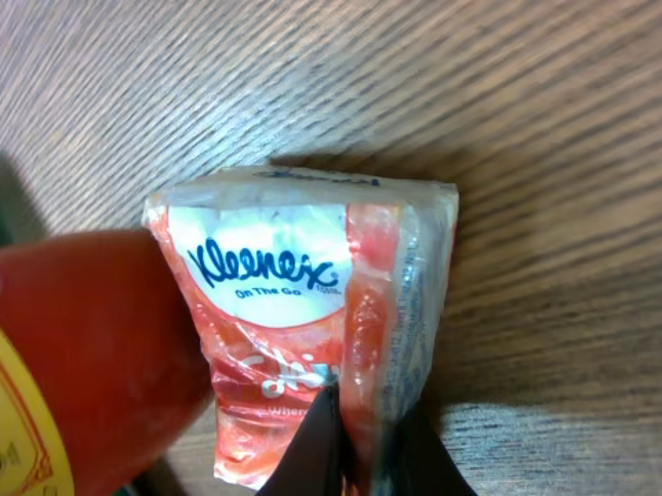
What's the range from the camera to point (145, 116)?
[1] 23.9 cm [2] 6.4 cm [3] 12.3 cm
Answer:
3
ok so point (493, 115) and point (175, 121), which one is further away from the camera in this shot
[1] point (493, 115) [2] point (175, 121)
Answer:
2
between point (2, 163) and point (366, 81) which is further from camera
[1] point (366, 81) [2] point (2, 163)
Answer:
2
